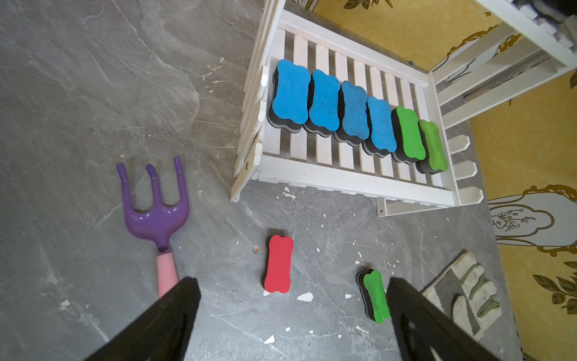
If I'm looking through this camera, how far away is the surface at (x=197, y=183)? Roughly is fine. 295 mm.
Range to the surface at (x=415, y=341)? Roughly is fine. 77 mm.
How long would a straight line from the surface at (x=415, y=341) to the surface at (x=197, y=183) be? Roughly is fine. 289 mm.
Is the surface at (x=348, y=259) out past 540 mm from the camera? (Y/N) N.
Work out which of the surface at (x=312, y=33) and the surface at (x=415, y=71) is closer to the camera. The surface at (x=312, y=33).
